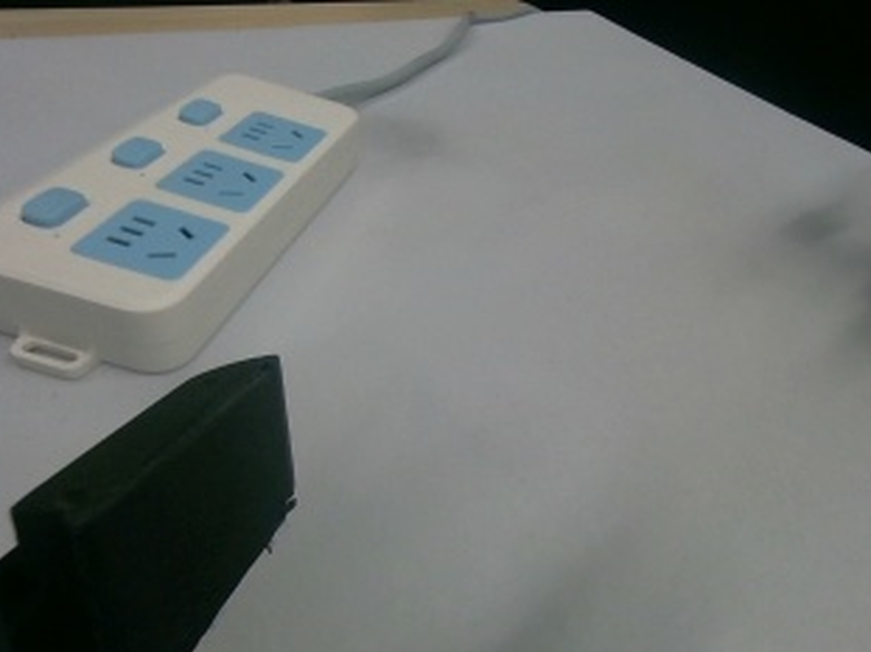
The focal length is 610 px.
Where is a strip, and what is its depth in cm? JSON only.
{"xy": [161, 216], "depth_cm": 20.3}
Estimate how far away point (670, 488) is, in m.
0.216
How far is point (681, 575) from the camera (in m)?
0.192
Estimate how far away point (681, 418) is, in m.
0.242
